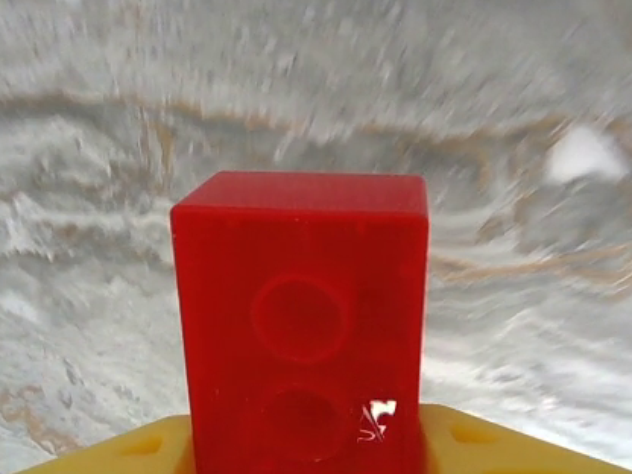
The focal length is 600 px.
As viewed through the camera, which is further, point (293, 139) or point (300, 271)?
point (293, 139)

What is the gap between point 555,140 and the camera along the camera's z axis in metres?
0.179

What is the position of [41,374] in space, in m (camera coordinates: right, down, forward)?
(-0.102, 0.051, 0.219)

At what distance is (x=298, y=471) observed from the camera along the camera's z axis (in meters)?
0.084

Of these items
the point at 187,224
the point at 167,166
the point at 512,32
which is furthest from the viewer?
the point at 167,166

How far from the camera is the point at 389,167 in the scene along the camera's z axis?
0.619 ft

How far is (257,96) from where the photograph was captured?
19.4 cm

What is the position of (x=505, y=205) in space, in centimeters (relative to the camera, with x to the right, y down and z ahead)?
(5.8, -1.0, 18.4)

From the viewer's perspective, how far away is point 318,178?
0.291 feet

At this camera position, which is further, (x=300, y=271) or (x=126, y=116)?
(x=126, y=116)

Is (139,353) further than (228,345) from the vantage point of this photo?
Yes

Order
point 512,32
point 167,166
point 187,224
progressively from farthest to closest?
point 167,166
point 512,32
point 187,224

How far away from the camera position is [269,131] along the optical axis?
19.4cm

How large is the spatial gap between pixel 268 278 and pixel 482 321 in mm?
128

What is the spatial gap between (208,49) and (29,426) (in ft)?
0.509

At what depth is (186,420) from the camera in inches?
3.43

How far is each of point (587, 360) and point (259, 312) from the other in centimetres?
14.2

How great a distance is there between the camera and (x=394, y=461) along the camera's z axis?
8.2cm

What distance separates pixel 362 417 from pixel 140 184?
5.79 inches

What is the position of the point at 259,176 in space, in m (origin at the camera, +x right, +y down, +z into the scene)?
(-0.009, -0.009, 0.089)

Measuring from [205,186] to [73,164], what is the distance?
0.473ft

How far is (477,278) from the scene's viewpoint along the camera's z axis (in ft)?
0.615

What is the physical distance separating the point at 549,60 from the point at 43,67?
0.170 m
